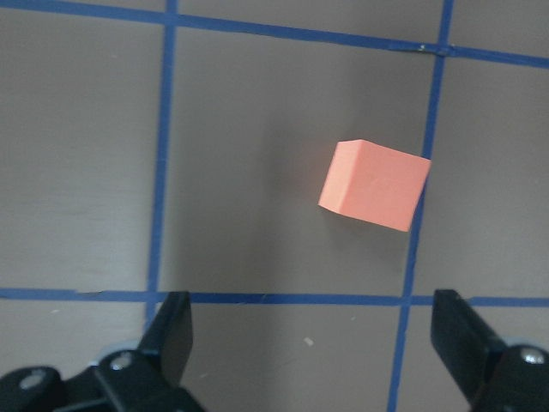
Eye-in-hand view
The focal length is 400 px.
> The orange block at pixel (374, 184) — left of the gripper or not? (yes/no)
No
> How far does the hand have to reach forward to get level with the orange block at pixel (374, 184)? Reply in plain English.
The approach depth from the fingertips to the orange block at pixel (374, 184) is about 0.162 m.
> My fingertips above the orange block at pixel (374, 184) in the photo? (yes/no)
No.
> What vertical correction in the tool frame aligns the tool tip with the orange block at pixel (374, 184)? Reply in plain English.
The TCP, moving up or down in the tool frame to center on the orange block at pixel (374, 184), needs to go 0.022 m up.
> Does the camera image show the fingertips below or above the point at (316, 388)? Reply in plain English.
In the camera image, the fingertips are above the point at (316, 388).
